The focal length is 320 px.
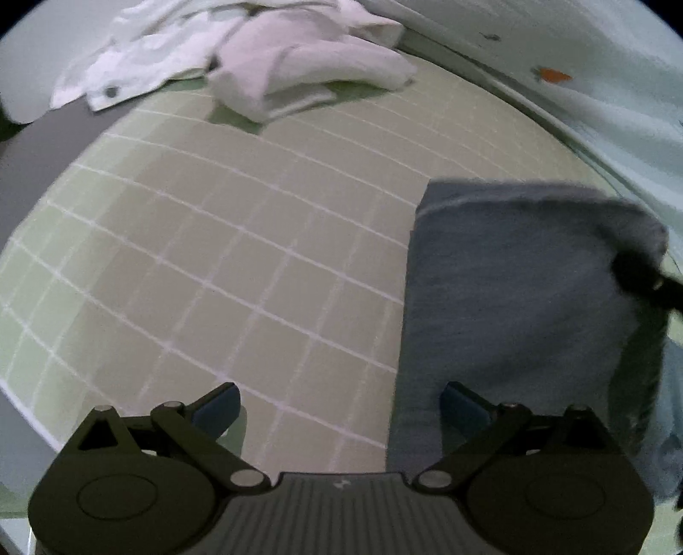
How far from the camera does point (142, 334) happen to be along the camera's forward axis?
0.168m

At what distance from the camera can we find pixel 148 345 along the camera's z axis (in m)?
0.167

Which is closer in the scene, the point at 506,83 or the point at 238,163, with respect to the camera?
the point at 238,163

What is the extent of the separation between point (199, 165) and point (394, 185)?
0.167 m

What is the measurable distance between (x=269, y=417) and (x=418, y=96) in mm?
412

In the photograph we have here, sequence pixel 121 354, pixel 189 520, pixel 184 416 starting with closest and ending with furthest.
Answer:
pixel 189 520 → pixel 184 416 → pixel 121 354

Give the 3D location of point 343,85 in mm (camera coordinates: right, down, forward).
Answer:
(2, -266, 318)

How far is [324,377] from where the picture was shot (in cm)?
18.6

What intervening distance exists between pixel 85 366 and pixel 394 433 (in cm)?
19.7

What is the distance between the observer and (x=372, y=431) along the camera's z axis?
17.9 cm

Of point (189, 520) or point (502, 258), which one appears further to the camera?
point (502, 258)

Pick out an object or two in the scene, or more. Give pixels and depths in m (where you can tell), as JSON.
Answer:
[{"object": "green mat", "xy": [205, 265], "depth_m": 0.195}, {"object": "blue jeans", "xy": [512, 299]}]

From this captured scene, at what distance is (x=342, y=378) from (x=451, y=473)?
13.0cm

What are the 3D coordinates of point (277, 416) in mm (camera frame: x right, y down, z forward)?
(-37, 63, 171)

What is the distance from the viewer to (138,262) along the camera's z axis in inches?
7.25

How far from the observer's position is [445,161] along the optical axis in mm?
297

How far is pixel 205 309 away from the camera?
18.5cm

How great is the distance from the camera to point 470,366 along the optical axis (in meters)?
0.172
